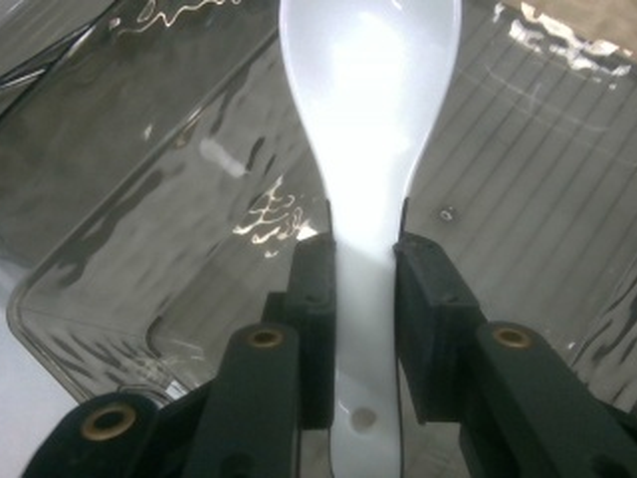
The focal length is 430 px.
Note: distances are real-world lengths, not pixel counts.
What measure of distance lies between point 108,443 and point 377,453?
55mm

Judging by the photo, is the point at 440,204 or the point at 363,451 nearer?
the point at 363,451

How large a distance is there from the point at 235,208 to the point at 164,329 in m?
0.06

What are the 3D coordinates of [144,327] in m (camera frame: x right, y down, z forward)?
(-0.075, 0.038, 0.188)

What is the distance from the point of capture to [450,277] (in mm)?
75

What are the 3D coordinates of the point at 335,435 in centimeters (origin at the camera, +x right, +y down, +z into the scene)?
(0.3, 3.9, 8.6)

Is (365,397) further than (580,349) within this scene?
No

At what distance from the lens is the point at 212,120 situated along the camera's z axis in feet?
0.48

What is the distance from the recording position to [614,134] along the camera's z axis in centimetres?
20.2

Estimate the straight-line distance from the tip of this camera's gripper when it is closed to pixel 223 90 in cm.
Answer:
7.5

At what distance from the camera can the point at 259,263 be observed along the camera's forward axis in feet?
0.65

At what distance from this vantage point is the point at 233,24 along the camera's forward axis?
0.20 m

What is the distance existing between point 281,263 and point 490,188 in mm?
103

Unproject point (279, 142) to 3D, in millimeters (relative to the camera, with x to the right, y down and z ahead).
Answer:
(-17, -42, 191)

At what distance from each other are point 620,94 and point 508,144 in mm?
63

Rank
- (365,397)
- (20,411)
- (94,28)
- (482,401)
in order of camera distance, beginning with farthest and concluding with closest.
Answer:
1. (20,411)
2. (94,28)
3. (365,397)
4. (482,401)

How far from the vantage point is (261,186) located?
0.659ft

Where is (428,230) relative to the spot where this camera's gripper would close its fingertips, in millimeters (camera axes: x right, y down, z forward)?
(39, -11, 83)

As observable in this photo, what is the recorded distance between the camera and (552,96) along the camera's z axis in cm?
21.2

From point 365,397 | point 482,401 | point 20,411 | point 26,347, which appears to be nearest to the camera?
point 482,401

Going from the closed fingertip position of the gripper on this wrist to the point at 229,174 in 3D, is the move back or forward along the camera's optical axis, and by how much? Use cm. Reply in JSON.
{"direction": "forward", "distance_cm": 6.2}

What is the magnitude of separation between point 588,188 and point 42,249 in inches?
9.58

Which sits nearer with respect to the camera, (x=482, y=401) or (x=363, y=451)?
(x=482, y=401)

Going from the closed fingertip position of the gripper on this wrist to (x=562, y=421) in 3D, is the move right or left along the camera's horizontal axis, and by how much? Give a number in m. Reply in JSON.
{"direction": "right", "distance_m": 0.018}

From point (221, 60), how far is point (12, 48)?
140 mm

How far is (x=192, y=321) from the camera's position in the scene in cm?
19.2

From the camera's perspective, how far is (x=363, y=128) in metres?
0.09
